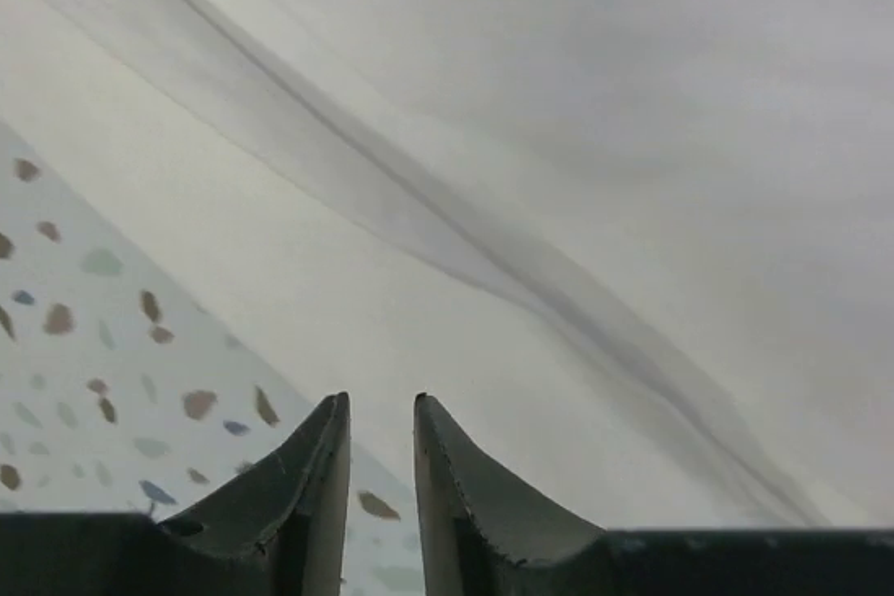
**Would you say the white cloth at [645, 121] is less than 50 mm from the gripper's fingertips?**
no

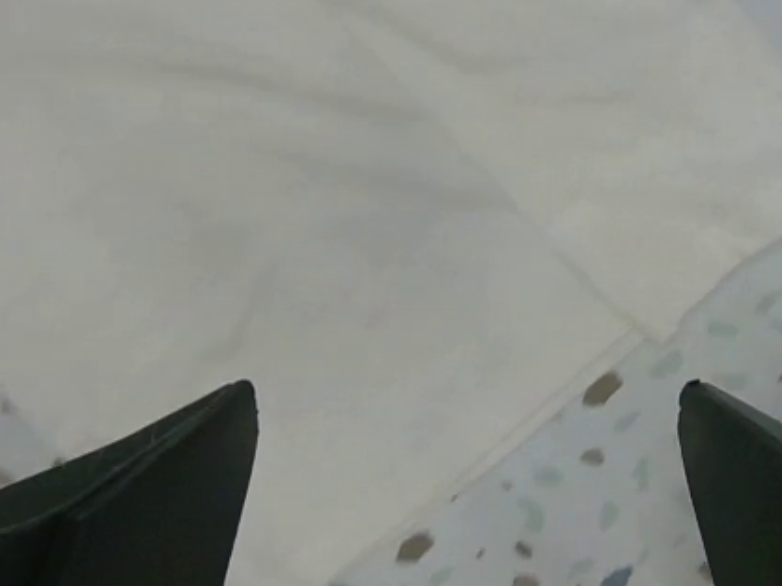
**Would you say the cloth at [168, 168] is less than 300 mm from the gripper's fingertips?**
yes

